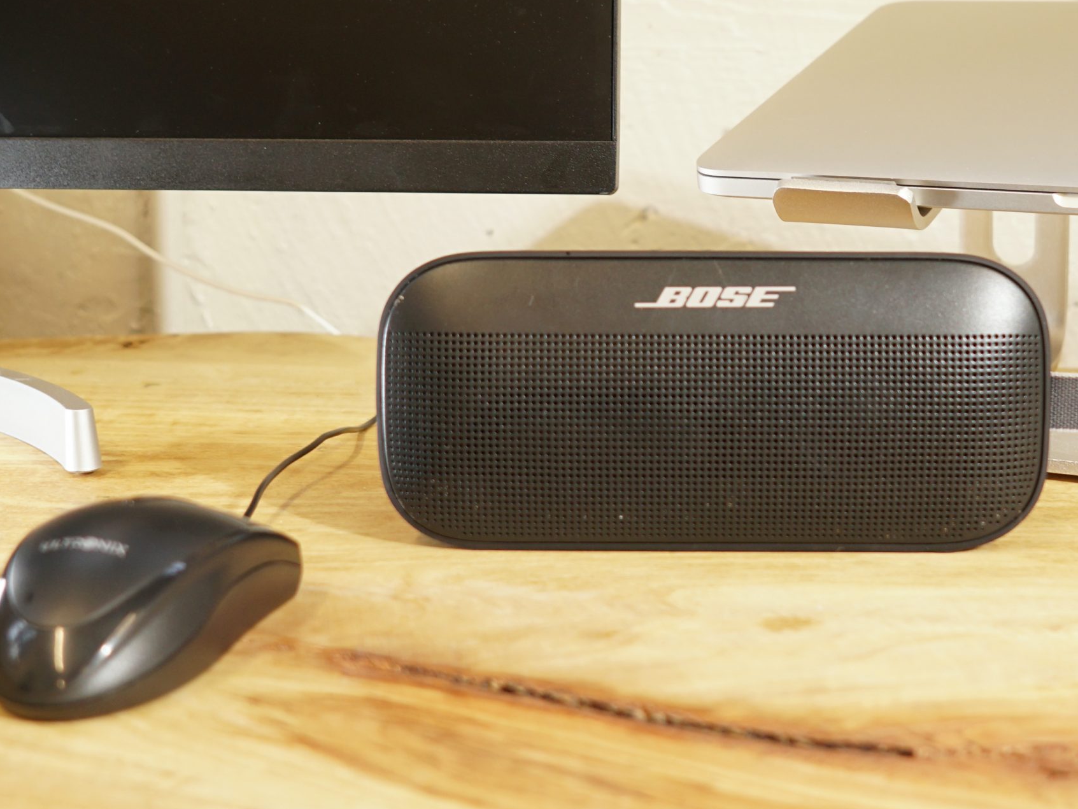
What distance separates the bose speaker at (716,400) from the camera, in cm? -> approximately 47.4 centimetres
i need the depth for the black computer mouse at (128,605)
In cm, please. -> approximately 39.5 centimetres
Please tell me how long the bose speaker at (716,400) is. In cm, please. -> approximately 19.0 centimetres
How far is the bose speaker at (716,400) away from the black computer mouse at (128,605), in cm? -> approximately 17.5 centimetres
